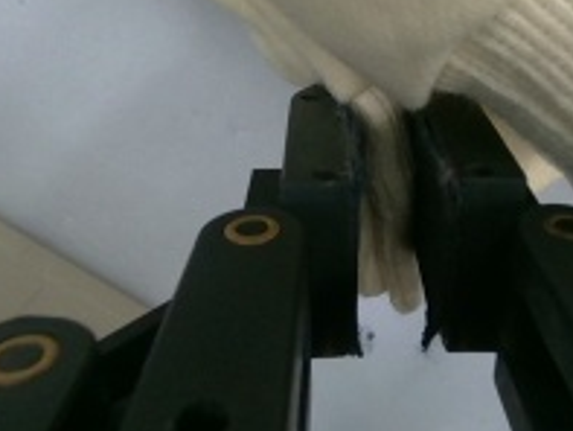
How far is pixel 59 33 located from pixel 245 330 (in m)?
0.113

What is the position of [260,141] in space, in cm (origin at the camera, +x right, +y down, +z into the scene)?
(-0.6, -1.9, 15.8)

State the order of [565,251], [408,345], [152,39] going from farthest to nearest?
[408,345] → [152,39] → [565,251]

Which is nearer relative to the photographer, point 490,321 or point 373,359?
point 490,321

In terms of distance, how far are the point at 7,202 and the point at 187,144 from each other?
4.9 cm

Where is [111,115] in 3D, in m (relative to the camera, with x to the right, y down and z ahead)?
(-0.042, -0.025, 0.157)

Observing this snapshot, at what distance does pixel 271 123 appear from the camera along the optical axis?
0.512ft

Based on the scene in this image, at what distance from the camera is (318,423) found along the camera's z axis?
18.9 cm

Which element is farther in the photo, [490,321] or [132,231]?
[132,231]

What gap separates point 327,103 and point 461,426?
0.124 metres

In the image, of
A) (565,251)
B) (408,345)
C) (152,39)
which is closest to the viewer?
(565,251)

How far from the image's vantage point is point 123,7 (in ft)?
0.483

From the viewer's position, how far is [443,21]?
0.287 ft

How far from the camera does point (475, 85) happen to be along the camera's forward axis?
0.309ft

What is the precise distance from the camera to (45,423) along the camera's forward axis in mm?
56

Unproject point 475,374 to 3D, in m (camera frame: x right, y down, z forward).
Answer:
(0.055, 0.046, 0.181)

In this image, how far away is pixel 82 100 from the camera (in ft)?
0.513

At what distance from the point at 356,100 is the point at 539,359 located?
0.157ft

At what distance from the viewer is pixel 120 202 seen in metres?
0.166

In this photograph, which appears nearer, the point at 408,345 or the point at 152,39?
the point at 152,39

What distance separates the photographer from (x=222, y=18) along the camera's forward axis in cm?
14.7

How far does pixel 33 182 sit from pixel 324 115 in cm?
9.5

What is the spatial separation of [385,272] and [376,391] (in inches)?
3.45
